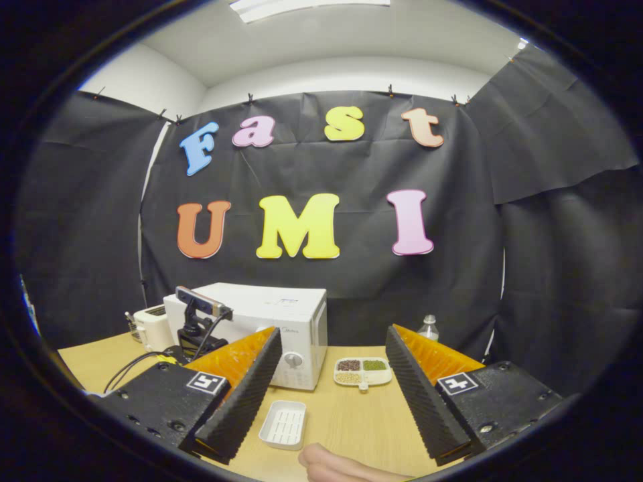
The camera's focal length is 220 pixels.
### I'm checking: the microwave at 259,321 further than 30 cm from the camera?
Yes

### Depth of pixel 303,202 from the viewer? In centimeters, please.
About 88.8 cm

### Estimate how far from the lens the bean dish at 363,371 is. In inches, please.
About 19.5 in

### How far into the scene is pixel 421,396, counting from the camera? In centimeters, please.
About 6.3 cm

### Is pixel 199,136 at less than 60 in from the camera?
Yes

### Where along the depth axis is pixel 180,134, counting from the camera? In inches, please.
About 35.7 in

